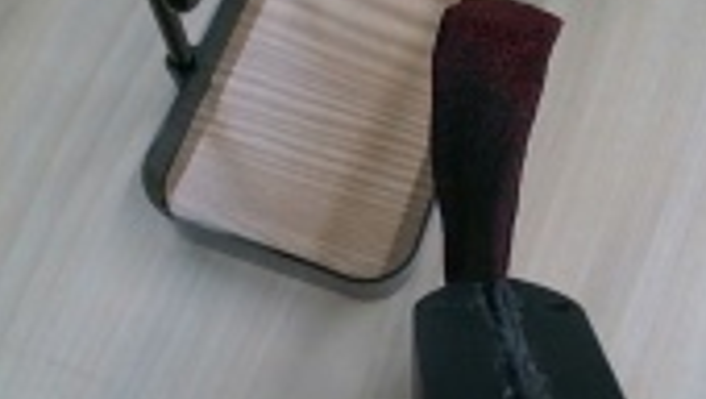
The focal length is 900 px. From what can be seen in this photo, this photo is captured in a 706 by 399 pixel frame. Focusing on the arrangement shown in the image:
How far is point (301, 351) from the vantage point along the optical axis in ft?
1.056

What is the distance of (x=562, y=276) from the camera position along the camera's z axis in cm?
32.7

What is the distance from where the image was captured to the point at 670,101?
349 millimetres

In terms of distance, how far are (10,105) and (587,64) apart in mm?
224

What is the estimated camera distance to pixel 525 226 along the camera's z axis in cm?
33.5

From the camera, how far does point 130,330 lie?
327 millimetres

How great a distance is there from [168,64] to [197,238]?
62mm

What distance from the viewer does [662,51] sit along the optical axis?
0.357m

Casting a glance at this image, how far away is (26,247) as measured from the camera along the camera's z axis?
1.114ft

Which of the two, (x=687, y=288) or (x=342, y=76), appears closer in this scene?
(x=687, y=288)

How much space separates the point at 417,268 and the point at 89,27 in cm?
16.2

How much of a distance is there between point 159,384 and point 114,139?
0.097 meters

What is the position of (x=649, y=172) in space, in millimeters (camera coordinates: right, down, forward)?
(114, -10, 340)

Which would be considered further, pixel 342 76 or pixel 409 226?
pixel 342 76

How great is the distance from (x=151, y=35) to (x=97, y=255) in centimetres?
9.1

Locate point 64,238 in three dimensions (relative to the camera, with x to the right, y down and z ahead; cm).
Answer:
(-10.6, 1.5, 34.0)

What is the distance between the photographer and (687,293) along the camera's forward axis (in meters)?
0.323

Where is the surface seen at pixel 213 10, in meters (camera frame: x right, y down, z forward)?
(-0.050, -0.069, 0.344)

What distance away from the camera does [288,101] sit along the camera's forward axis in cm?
34.3

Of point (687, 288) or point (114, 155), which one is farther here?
point (114, 155)

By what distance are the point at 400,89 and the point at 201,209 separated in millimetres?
86
